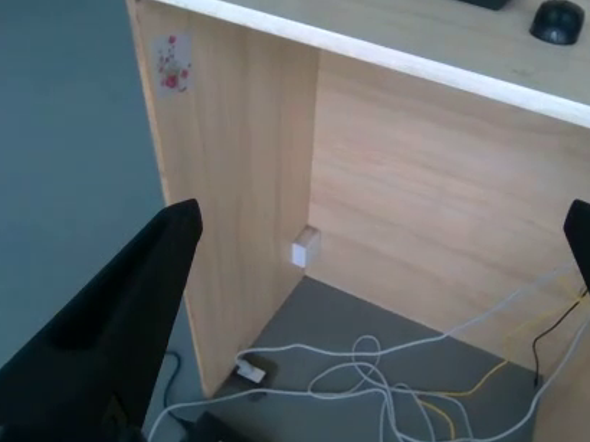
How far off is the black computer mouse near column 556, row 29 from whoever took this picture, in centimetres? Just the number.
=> 47.1
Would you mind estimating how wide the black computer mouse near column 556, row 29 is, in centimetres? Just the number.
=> 4.7
